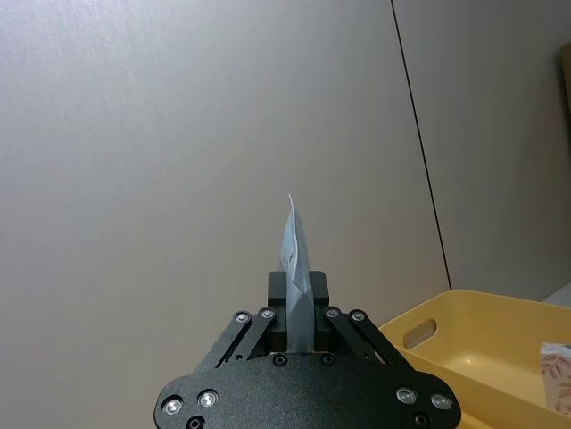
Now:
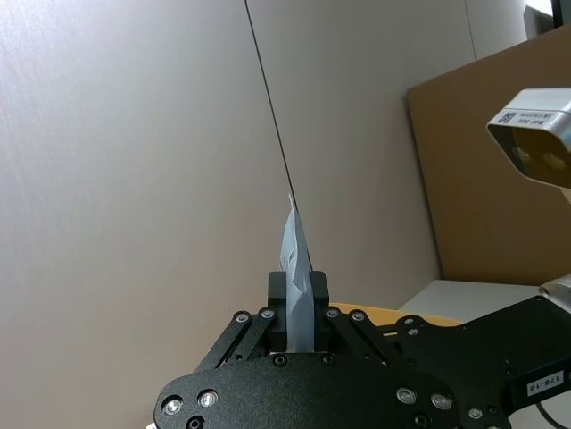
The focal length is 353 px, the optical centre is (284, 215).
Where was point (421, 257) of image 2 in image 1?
[567, 247]
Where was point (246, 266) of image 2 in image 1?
[377, 245]
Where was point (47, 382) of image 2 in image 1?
[198, 342]
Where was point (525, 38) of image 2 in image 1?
out of view
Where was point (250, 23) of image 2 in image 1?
out of view
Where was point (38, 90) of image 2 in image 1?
[191, 61]
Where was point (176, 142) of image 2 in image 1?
[312, 111]
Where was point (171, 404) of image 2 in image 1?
on the gripper
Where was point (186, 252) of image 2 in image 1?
[320, 226]
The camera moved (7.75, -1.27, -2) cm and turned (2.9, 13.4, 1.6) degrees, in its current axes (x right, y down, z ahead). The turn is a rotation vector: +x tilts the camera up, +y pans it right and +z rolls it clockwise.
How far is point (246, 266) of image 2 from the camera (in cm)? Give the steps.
In image 1: (377, 245)
Lens distortion: small
With the camera's turn undone = (377, 245) rotated by (-2.9, -13.4, -1.6) degrees = (294, 260)
Shift in x = 294 - 246 = 48 px
Pixels from centre = 294 - 284 = 10 px
Depth = (focal length * move right - pixels from centre * move ahead) / shift = (353 * 7.75 - 10 * (-2)) / 48 = (2735.75 - (-20)) / 48 = 2755.75 / 48 = 57.4 cm
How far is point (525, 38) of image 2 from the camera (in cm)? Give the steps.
In image 1: out of view, so can't triangulate
Depth: about 156.5 cm
